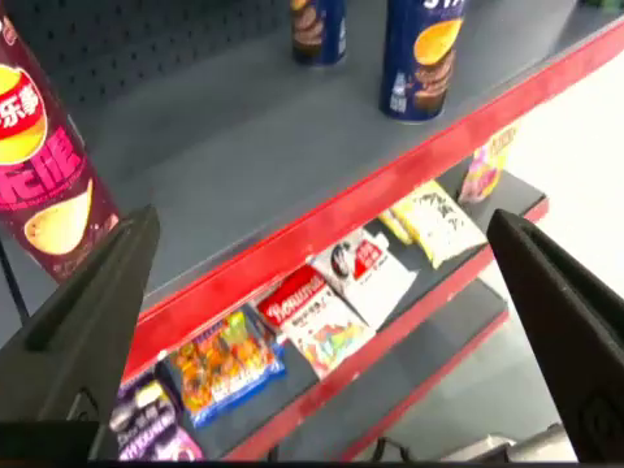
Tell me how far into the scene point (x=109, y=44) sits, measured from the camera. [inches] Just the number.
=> 18.9
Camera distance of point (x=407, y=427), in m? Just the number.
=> 1.175
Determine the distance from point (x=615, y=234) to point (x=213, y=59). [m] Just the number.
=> 1.525
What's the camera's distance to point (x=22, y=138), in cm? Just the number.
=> 21.4
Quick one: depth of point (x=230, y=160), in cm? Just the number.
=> 41.3
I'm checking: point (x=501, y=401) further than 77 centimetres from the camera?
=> yes
